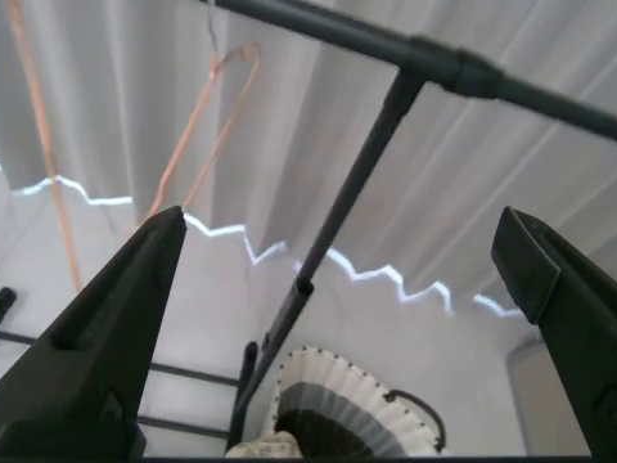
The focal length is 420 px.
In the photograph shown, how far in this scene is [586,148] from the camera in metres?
1.020

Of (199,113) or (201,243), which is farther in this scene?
(201,243)

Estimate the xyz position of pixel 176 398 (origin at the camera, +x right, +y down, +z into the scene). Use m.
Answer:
(-0.366, 0.458, 1.134)

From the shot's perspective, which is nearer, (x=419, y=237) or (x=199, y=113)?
(x=199, y=113)

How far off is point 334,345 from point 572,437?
746 mm

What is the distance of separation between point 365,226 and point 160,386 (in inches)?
30.43

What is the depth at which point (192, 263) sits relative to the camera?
4.495 ft

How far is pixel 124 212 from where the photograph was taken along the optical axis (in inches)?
55.33

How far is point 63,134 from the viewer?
3.993 feet

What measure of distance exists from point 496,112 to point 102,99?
3.321 ft

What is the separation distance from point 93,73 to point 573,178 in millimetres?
1274

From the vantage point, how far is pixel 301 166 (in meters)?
1.154

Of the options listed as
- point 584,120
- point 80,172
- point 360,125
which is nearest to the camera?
point 584,120

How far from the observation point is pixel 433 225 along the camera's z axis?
1.315 metres

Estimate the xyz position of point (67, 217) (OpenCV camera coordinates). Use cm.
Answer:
(-78.9, -4.5, 133.8)

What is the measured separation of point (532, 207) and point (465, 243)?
23.2 centimetres

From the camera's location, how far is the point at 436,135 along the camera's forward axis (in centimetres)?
103.8

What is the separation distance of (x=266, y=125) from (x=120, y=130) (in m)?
0.451

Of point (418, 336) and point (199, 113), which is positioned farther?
point (418, 336)

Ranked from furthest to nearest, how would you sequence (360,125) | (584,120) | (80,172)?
(80,172), (360,125), (584,120)

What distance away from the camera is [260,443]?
68.4cm

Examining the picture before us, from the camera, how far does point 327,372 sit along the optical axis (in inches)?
35.13

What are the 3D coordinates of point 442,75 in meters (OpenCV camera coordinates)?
(0.100, -0.117, 0.308)
